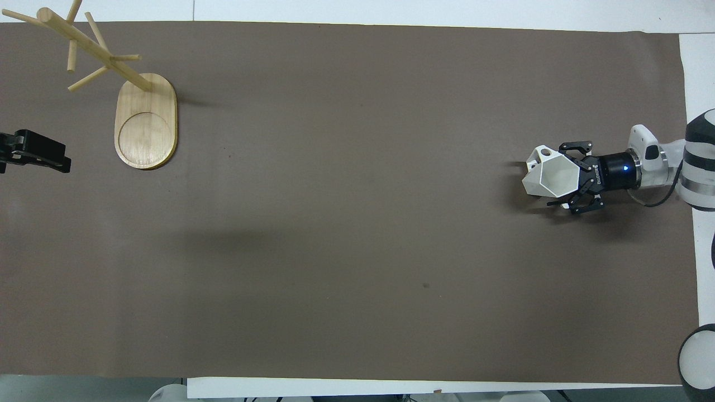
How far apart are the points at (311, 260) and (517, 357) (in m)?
0.492
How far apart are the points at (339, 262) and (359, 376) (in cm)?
24.7
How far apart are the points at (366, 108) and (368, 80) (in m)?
0.065
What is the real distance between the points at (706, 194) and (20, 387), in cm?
232.8
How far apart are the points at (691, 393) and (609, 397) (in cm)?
140.3
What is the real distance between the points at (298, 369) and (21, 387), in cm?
151.8
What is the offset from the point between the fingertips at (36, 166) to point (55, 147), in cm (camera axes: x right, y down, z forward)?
6.9, -1.9, -5.3
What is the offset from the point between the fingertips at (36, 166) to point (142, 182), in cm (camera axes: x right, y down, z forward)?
-2.3, 0.8, 30.8
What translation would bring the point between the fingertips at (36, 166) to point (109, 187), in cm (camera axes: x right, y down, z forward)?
-9.8, 1.9, 30.8
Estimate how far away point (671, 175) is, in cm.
73.8
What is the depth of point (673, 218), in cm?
84.8
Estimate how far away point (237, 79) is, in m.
0.877
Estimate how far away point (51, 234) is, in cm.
84.4
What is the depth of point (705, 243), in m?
0.845
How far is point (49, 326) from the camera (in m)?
0.817
